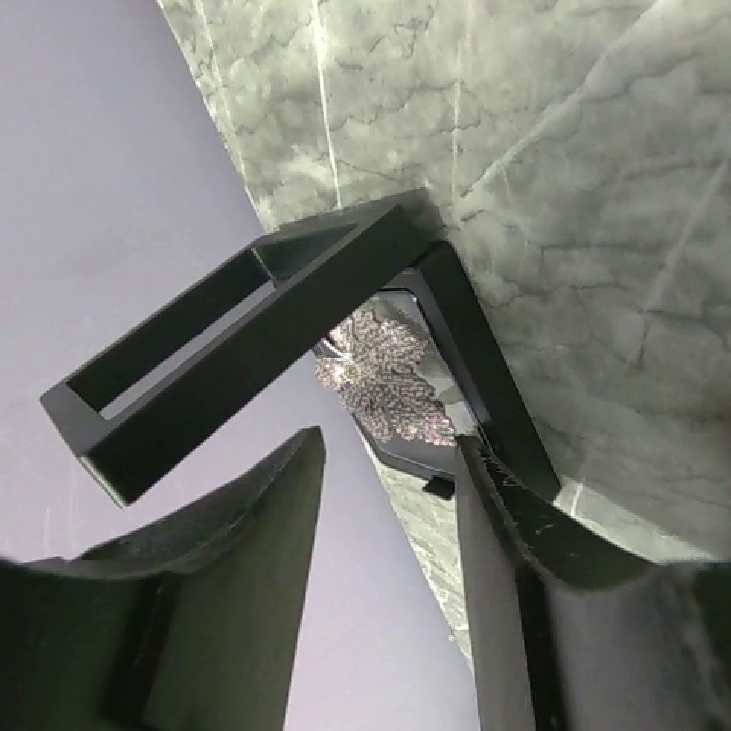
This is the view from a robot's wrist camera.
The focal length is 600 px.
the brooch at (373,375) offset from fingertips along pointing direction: 1.5 centimeters
